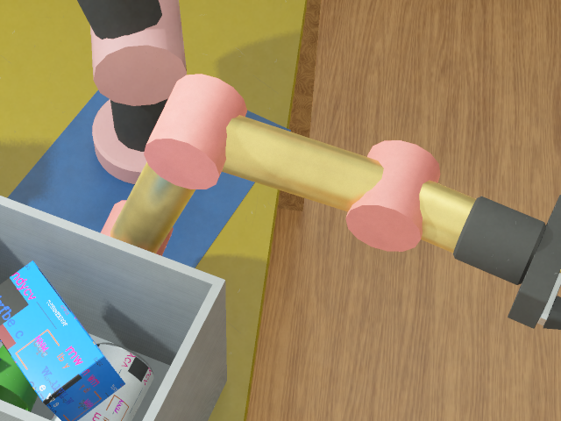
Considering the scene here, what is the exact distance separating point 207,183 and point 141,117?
1.201 feet

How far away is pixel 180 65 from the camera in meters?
1.265

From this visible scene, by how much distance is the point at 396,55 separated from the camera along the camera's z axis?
2.754 metres

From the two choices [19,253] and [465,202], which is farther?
[19,253]

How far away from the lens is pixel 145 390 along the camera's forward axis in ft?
4.030

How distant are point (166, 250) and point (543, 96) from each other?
155.0 centimetres

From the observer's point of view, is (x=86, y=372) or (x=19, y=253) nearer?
(x=86, y=372)

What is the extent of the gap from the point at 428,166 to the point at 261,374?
1.298m

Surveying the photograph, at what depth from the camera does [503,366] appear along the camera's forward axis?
7.576 ft

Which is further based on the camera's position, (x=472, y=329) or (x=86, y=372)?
(x=472, y=329)

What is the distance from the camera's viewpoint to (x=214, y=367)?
3.919 ft

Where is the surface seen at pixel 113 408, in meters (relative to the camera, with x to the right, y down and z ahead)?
(-0.171, 0.202, 1.188)

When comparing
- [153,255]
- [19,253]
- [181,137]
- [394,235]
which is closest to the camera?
[181,137]

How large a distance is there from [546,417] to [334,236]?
0.572m

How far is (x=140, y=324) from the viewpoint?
1.234 metres

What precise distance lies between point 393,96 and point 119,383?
1660 mm

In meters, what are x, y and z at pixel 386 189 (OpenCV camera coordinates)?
(0.093, -0.019, 1.022)

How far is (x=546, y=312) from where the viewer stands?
0.993 meters

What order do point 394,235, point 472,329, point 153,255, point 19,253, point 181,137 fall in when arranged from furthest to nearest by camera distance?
point 472,329 > point 19,253 > point 153,255 > point 394,235 > point 181,137

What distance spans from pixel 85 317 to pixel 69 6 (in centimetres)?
51.0

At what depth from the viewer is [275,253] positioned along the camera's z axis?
2438 mm

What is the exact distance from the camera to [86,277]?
1.197 meters

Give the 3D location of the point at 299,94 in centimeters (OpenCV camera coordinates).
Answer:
(3.5, -21.8, 217.7)
